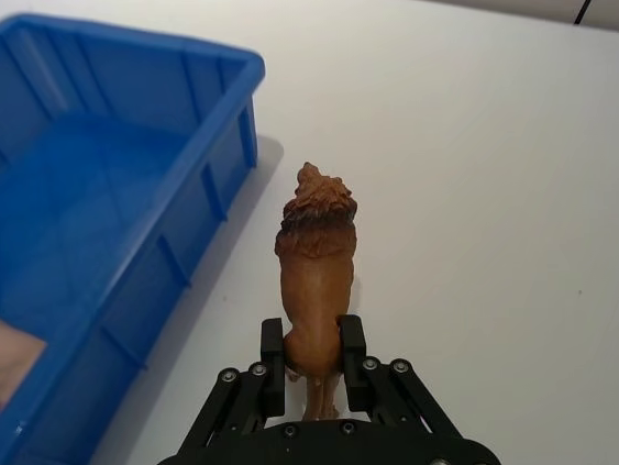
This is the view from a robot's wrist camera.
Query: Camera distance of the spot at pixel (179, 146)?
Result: 11.6 inches
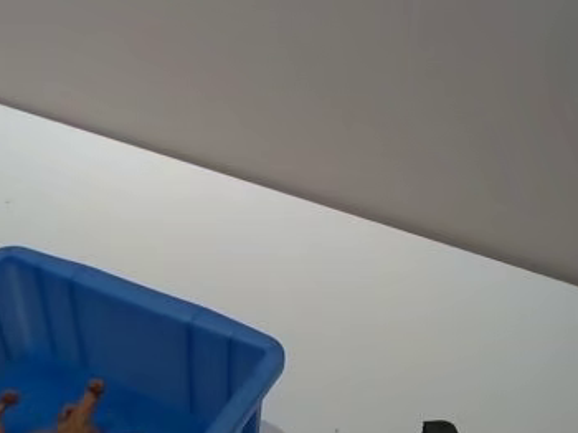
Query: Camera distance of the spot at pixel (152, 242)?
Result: 19.7 inches
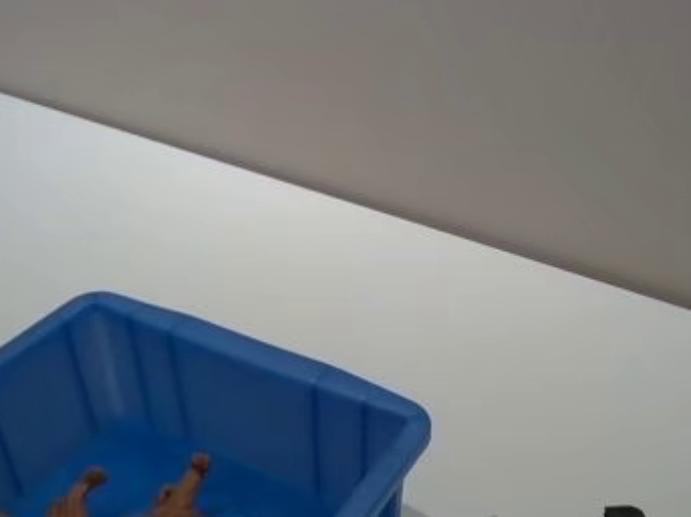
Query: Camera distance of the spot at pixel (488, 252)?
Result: 21.7 inches
